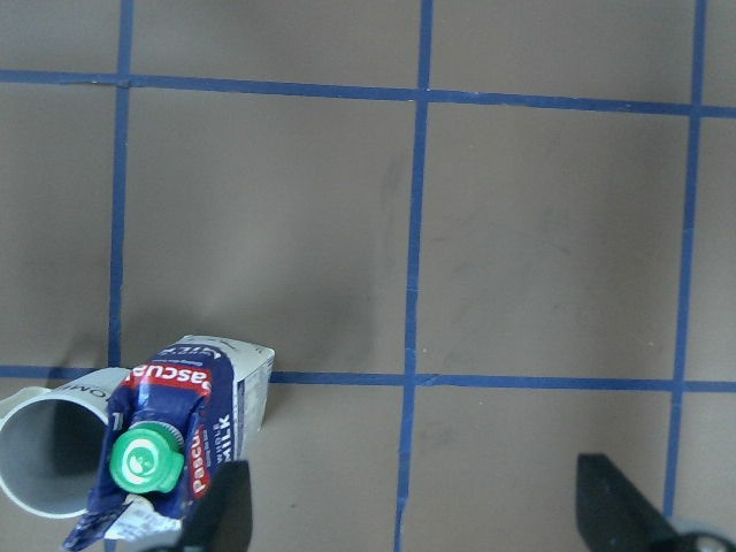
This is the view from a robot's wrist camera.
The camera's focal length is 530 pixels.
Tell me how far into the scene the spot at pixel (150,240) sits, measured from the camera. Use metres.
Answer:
0.433
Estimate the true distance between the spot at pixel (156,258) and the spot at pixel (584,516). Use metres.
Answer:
0.381
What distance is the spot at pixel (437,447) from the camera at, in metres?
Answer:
0.455
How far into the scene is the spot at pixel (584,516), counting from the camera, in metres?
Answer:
0.140
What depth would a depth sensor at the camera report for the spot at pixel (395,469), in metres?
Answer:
0.454
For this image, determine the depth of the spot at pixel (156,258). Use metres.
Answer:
0.434
